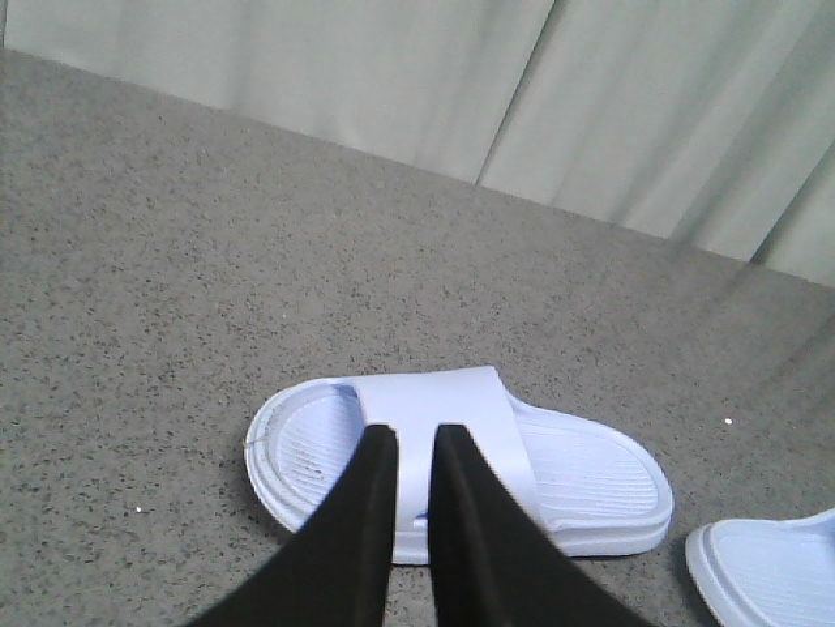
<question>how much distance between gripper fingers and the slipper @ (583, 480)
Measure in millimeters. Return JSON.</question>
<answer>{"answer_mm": 258}</answer>
